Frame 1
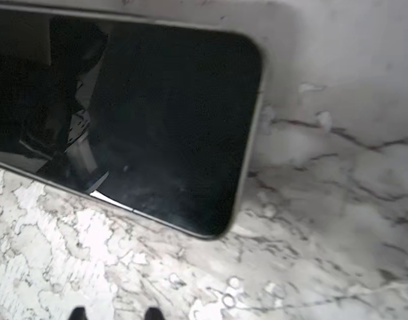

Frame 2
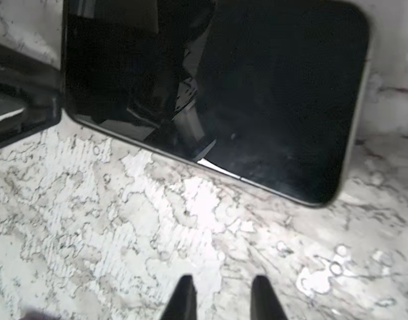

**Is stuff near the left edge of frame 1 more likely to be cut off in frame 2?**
no

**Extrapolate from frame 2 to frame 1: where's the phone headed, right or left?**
left

